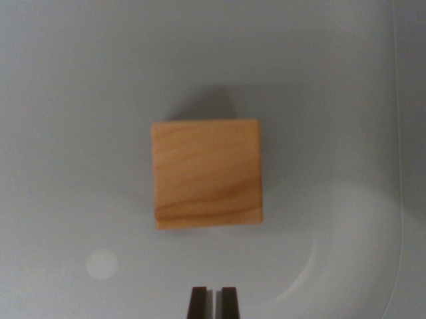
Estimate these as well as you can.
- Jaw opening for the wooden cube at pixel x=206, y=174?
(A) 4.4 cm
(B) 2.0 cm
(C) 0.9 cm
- A
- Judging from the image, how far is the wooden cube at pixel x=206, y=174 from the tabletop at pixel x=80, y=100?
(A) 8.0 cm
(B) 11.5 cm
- A
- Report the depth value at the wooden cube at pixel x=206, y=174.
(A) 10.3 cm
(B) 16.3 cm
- B
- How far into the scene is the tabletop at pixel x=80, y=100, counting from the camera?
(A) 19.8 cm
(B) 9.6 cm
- A
